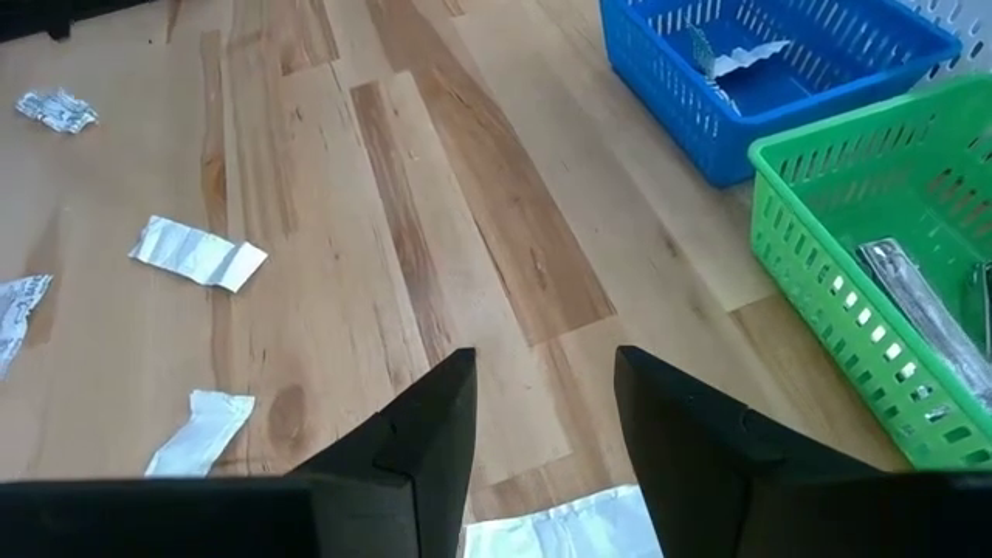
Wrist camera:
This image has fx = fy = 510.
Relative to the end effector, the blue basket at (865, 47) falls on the right.
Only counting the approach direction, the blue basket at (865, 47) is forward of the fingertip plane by 184 mm.
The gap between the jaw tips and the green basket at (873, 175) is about 209 mm.
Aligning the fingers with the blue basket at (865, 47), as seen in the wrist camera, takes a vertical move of 77 mm up.
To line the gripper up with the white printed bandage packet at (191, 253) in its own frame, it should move 184 mm to the left and 28 mm down.
